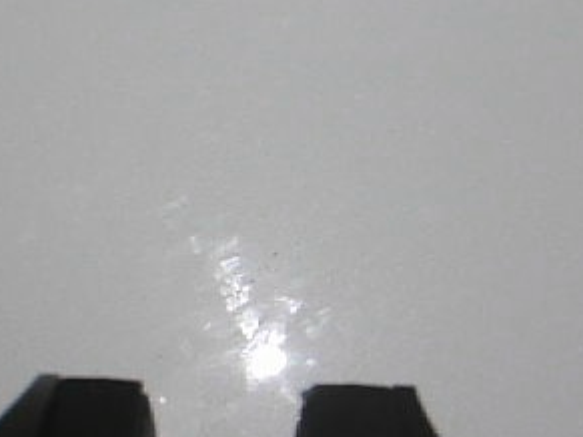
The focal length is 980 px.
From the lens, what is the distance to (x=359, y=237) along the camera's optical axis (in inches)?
17.54

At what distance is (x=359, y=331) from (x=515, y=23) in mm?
209

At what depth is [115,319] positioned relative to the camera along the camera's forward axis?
16.65 inches

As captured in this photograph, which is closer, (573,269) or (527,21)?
(573,269)

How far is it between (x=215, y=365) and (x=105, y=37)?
0.220 metres

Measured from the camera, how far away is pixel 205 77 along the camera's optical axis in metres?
0.514

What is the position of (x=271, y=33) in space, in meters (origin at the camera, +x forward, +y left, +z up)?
(0.534, 0.011, 0.100)

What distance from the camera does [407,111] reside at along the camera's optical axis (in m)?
0.492

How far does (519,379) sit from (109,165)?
8.55 inches

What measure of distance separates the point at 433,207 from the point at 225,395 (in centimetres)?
13.2

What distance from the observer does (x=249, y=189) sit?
1.528ft

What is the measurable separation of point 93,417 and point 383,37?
17.42 inches

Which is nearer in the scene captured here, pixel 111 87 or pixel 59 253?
pixel 59 253

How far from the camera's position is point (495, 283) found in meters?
0.427

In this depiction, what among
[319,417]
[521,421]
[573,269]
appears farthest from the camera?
[573,269]

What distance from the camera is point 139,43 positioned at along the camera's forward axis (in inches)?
20.99

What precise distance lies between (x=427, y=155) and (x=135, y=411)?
14.92 inches

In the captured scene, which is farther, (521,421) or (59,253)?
(59,253)

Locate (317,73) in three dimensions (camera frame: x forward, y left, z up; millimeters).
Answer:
(512, -13, 75)

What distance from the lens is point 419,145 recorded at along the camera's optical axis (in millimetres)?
478

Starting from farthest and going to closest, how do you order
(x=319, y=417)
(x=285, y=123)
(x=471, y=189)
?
(x=285, y=123)
(x=471, y=189)
(x=319, y=417)

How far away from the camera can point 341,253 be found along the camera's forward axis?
44.0 centimetres

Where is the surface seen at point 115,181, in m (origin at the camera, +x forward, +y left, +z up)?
(0.472, 0.086, 0.018)
